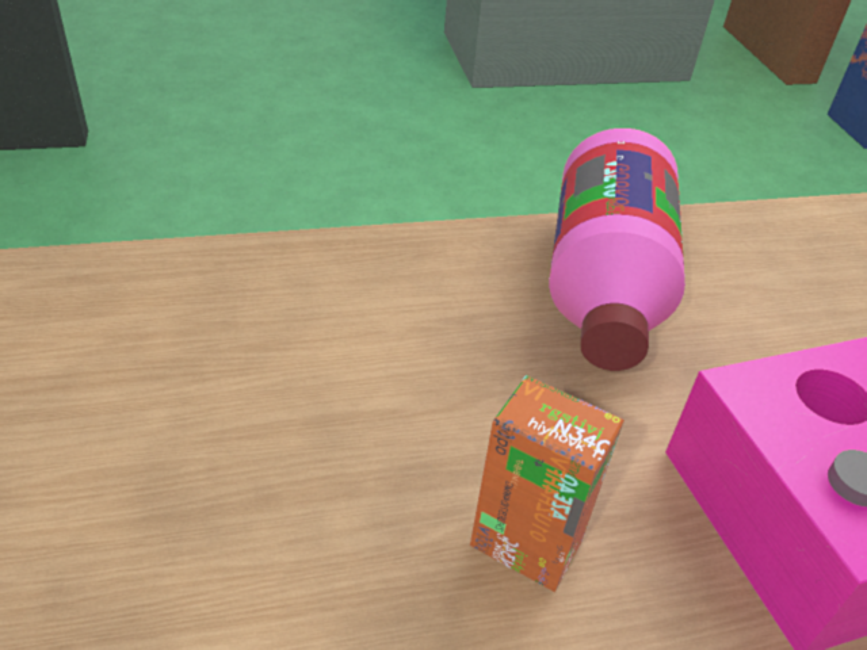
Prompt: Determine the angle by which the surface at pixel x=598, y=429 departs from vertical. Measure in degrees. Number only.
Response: 90

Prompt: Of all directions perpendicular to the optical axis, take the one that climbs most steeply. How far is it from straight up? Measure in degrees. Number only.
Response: 43

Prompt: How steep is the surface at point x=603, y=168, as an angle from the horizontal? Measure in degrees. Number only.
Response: 26

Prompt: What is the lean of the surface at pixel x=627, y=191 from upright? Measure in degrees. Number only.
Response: 87

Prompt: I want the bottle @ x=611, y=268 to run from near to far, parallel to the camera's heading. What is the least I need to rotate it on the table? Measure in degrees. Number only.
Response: 7

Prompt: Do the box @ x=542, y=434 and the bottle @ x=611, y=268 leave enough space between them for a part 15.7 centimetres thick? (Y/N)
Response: N

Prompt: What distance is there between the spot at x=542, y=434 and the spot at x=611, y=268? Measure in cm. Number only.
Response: 13.0

